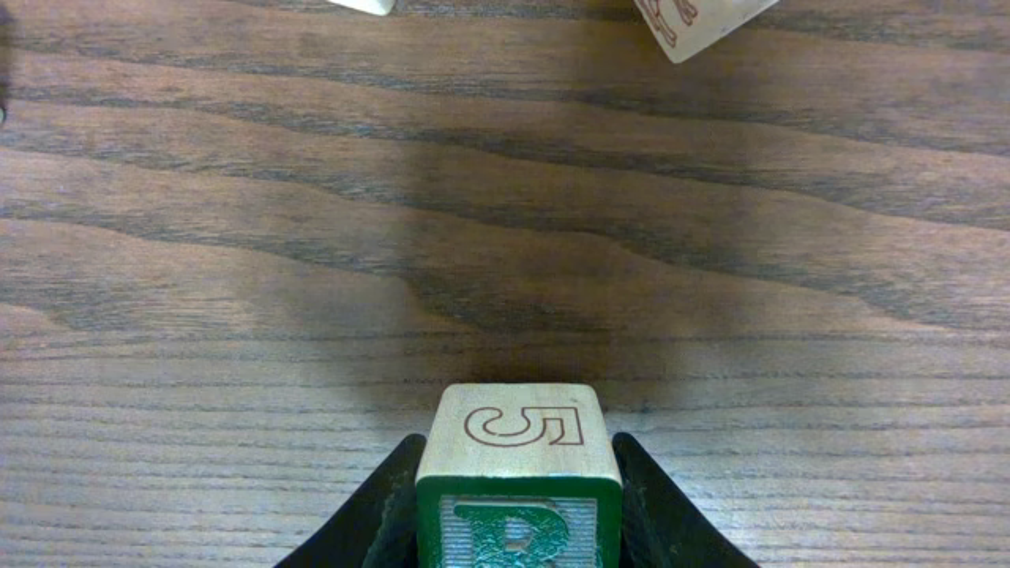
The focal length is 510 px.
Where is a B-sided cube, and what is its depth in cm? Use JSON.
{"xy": [516, 472], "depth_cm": 7.3}
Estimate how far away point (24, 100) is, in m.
0.104
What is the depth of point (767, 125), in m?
0.098
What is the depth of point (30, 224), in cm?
10.8
